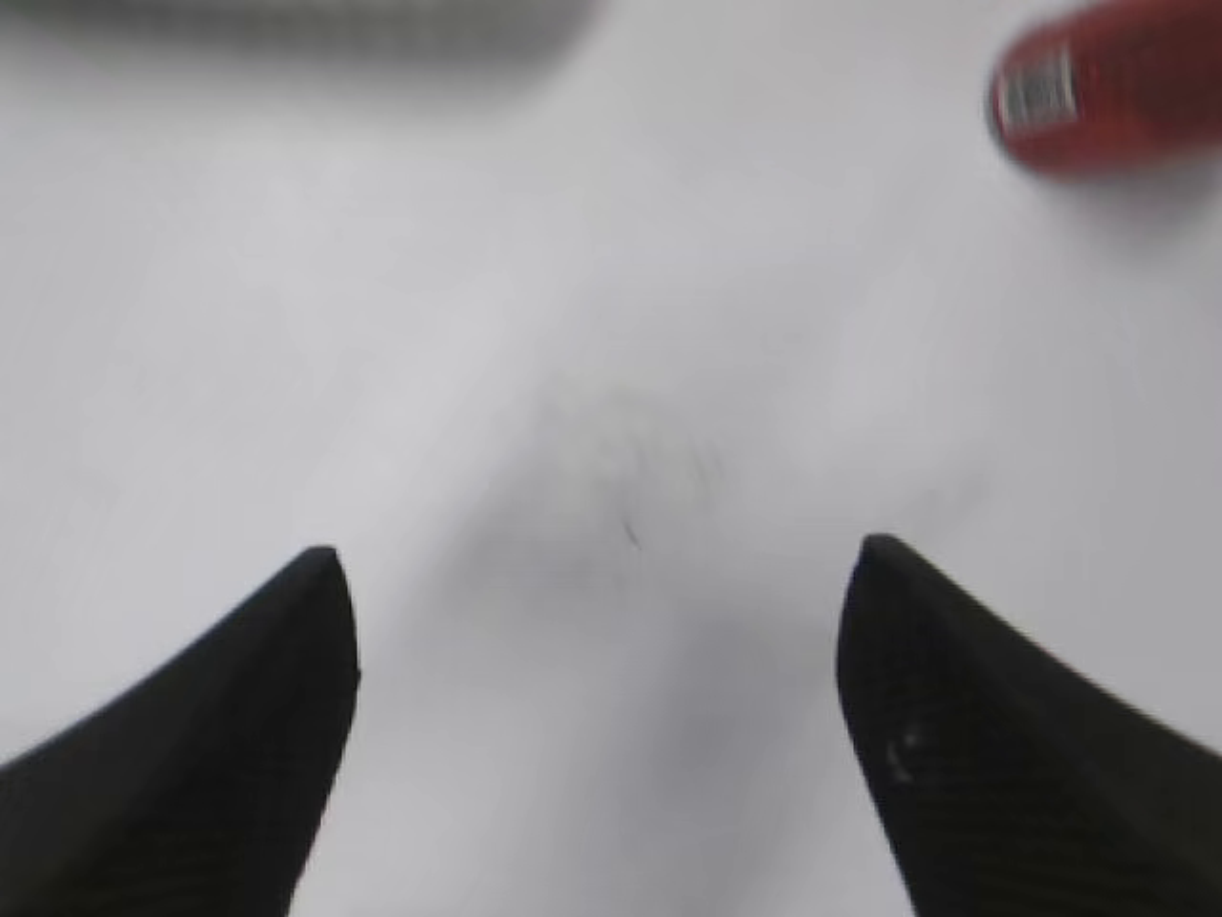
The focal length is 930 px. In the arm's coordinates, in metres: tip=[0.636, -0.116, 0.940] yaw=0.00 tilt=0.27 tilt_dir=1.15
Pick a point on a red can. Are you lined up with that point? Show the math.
Red can: at (1114, 86)
Spot straight below the gripper: (536, 415)
Error right in the picture: about 0.136 m
Error up in the picture: about 0.084 m
Picture right, in the arm's axes = (cos(yaw), sin(yaw)) = (cos(0.00), sin(0.00)) = (1.000, 0.000)
Picture up, in the arm's axes = (-sin(yaw), cos(yaw)) = (0.000, 1.000)
Move = error right * picture right + error up * picture up = 0.136 * (1.000, 0.000) + 0.084 * (0.000, 1.000) = (0.136, 0.084) m
Goal = tip + move = (0.636, -0.116) + (0.136, 0.084) = (0.772, -0.032) m
Distance to move = sqrt(0.136^2 + 0.084^2) = 0.160 m
Lined up (within 0.02 m)? 0.160 >= 0.02, so no
